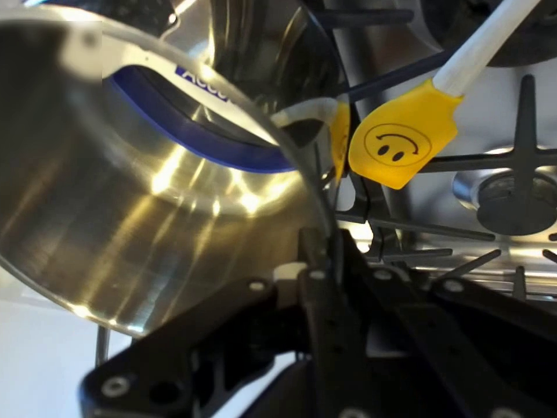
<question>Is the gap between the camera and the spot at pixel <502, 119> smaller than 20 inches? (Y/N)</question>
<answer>Y.</answer>
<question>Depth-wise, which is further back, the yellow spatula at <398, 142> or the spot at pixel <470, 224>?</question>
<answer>The spot at pixel <470, 224>.</answer>
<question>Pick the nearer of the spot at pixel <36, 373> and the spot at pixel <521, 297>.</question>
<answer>The spot at pixel <521, 297>.</answer>
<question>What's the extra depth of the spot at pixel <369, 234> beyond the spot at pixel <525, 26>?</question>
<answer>Around 8.8 inches.</answer>
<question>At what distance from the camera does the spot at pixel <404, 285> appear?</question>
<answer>Around 5.0 inches.</answer>
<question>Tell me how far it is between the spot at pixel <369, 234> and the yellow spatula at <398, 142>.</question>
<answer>Around 7.8 inches.</answer>
